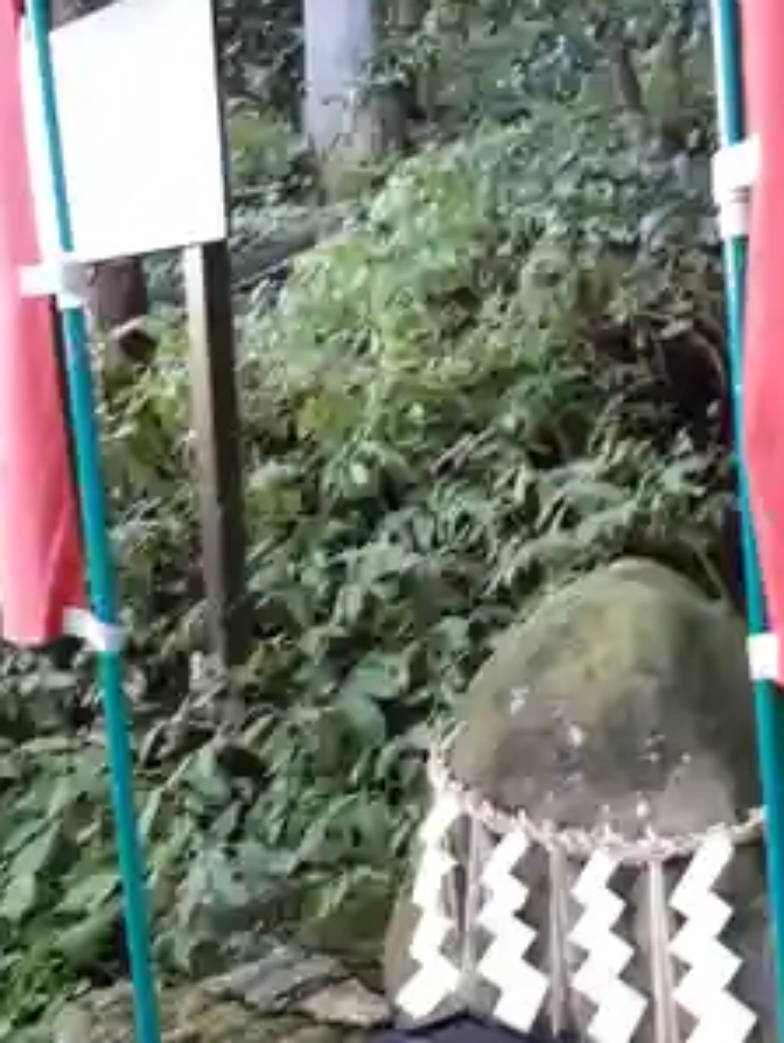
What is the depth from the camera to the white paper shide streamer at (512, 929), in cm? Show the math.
Opposite edges: (500, 840), (529, 1031)
Physical span across the line of sight ≈ 34.8 cm
Span in the image = √((529 − 500)² + (1031 − 840)²) = 193 px
Focal length ≈ 1910 px
Depth = focal length × physical span / span in the image = 1910 × 34.8 / 193 = 344.4 cm
